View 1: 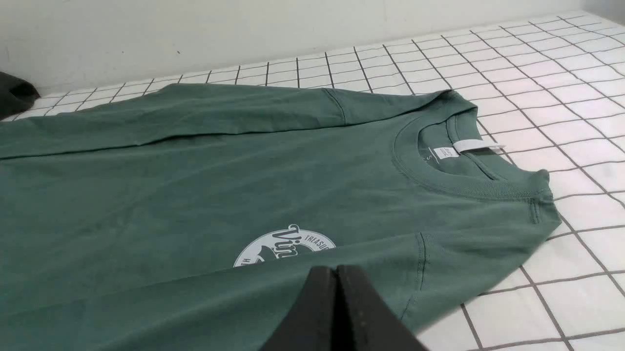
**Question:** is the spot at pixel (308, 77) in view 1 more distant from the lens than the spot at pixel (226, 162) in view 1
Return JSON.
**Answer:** {"value": true}

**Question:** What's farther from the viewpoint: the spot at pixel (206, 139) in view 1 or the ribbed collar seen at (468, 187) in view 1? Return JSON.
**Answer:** {"value": "spot at pixel (206, 139) in view 1"}

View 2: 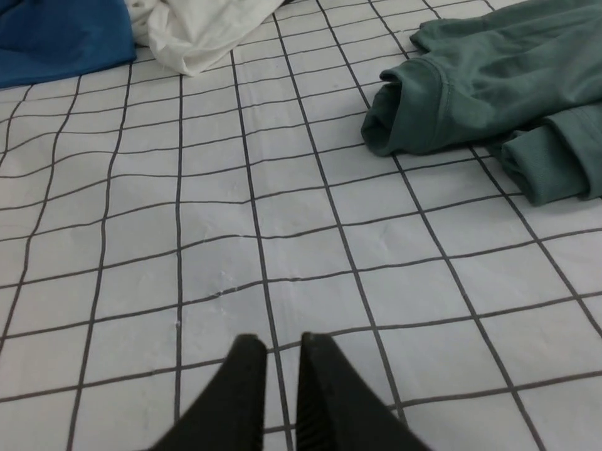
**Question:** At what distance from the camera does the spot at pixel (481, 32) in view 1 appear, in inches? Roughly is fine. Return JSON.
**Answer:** {"value_in": 28}

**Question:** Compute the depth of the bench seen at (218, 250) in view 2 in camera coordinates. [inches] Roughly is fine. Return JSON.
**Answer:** {"value_in": 13}

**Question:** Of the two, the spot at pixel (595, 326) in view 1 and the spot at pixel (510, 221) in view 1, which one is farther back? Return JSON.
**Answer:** {"value": "spot at pixel (510, 221) in view 1"}

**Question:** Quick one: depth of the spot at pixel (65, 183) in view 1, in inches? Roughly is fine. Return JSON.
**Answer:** {"value_in": 17}

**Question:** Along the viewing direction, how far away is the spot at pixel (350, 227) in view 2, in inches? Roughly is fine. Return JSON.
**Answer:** {"value_in": 13}

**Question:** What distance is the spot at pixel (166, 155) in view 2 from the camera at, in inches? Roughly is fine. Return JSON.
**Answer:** {"value_in": 16}

